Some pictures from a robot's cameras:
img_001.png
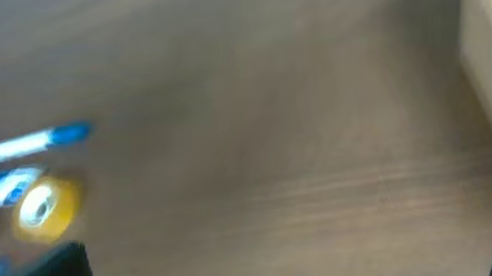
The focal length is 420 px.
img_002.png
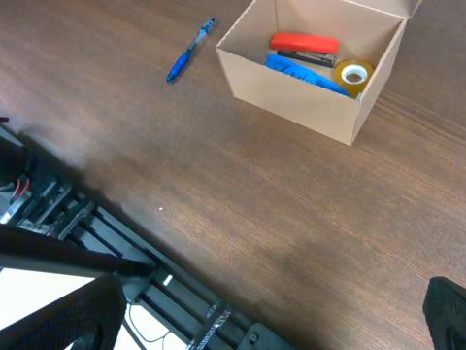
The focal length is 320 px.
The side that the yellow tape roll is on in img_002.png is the right.
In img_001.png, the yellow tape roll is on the left.
